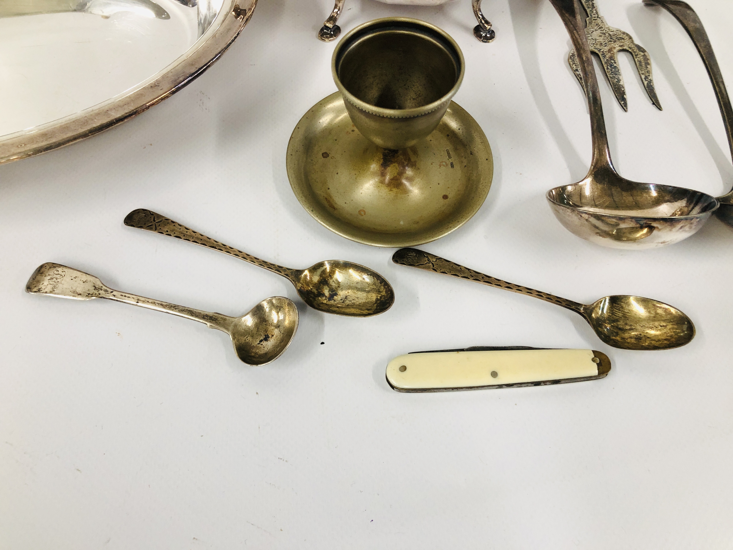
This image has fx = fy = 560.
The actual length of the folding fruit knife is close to 8 cm.
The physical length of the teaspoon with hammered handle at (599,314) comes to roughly 12 cm.
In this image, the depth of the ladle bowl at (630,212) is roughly 23 cm.
